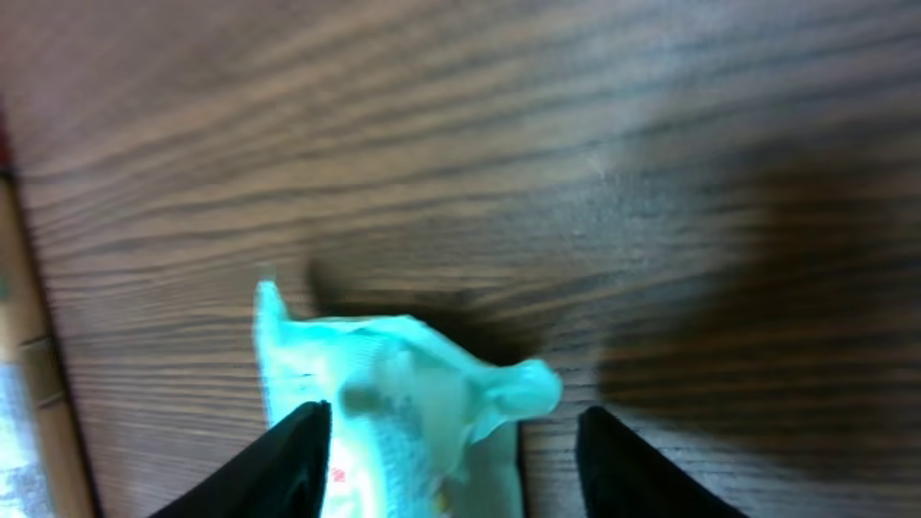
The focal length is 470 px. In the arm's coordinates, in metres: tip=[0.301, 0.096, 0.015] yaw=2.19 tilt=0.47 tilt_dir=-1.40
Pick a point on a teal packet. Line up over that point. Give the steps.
Teal packet: pixel (429, 405)
Spot straight below the gripper: (485, 392)
Offset right in the picture ≈ -0.012 m
Offset up in the picture ≈ -0.003 m
Picture right, in the arm's axes = (cos(yaw), sin(yaw)) = (cos(2.19), sin(2.19)) = (-0.580, 0.814)
Picture up, in the arm's axes = (-sin(yaw), cos(yaw)) = (-0.814, -0.580)
Move = offset right × picture right + offset up × picture up = -0.012 × (-0.580, 0.814) + (-0.003) × (-0.814, -0.580) = (0.009, -0.008) m
Target = tip + move = (0.301, 0.096) + (0.009, -0.008) = (0.310, 0.088) m
Length of the move = √(0.009² + (-0.008)²) = 0.012 m
Lined up to begin with (within 0.02 m)? 0.012 < 0.02, so yes
